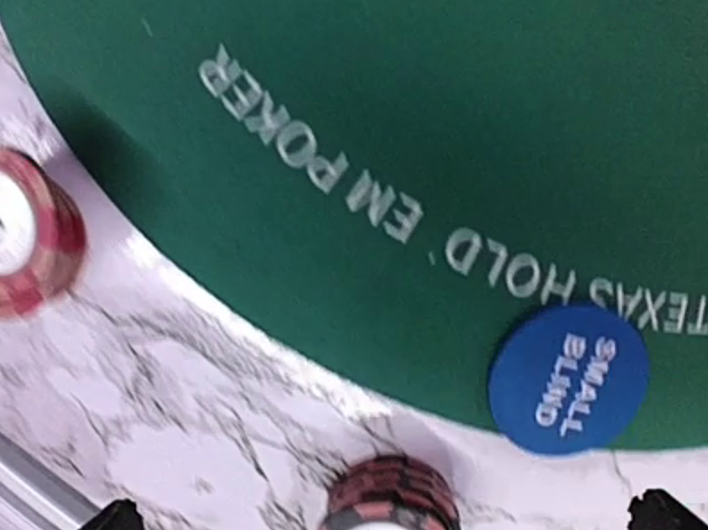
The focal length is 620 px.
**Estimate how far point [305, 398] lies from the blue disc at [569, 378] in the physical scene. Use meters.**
0.077 m

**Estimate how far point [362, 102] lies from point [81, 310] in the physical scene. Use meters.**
0.105 m

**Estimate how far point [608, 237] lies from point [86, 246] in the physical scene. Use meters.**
0.151 m

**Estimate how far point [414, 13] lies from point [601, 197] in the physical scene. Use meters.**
0.071 m

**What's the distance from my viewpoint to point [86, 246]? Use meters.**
0.172 m

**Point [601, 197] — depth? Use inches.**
6.3 in

